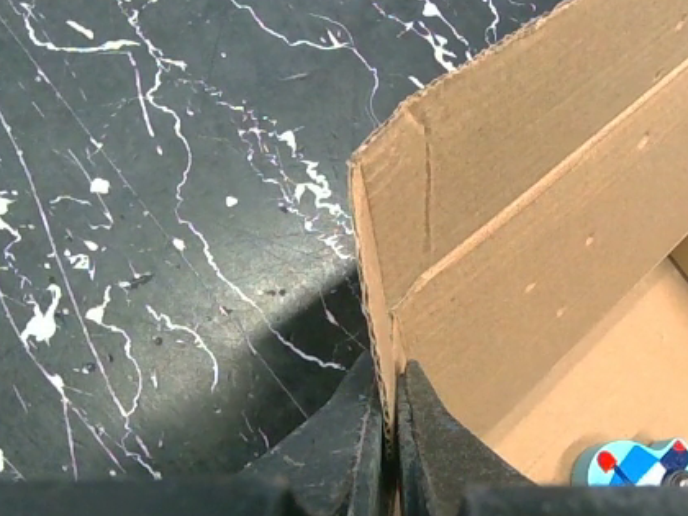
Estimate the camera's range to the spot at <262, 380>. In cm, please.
24.9 cm
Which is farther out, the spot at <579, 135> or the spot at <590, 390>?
the spot at <590, 390>
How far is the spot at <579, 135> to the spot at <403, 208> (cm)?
5.8 cm
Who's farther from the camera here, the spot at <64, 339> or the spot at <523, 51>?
the spot at <64, 339>
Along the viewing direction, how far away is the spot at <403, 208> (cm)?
12.3 cm
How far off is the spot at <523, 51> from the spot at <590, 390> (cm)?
20.3 cm
